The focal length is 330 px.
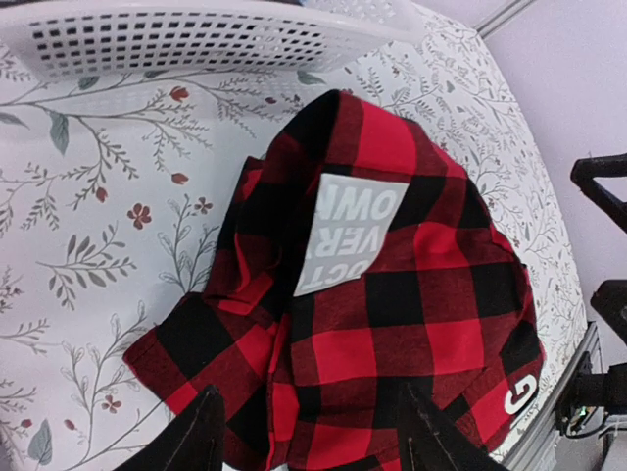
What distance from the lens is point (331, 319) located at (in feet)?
0.671

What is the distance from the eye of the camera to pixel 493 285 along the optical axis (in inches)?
8.01

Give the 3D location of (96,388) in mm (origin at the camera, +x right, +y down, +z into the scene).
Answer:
(-131, 96, 161)

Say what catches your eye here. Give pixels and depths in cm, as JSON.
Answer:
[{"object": "flannel", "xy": [393, 294], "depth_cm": 21.1}]

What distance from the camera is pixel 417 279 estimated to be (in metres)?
0.212

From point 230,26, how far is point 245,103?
0.272 feet

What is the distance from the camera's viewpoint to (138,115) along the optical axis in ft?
0.713

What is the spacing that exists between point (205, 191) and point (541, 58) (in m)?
0.749

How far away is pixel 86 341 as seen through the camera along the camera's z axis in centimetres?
16.6

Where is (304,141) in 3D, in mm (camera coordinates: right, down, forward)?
(-3, -44, 160)

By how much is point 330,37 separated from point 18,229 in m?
0.260

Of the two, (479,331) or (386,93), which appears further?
(386,93)

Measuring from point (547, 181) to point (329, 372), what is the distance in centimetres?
60.6

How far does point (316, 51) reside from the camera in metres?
0.252

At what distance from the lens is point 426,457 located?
0.067 meters

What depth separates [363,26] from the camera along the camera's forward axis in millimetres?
200

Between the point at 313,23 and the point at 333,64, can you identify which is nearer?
the point at 313,23

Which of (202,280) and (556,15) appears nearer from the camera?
(202,280)
